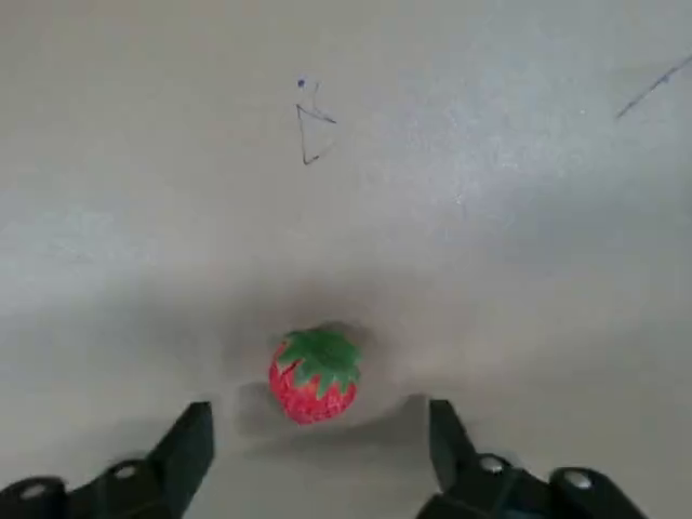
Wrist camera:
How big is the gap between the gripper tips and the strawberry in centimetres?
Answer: 2.7
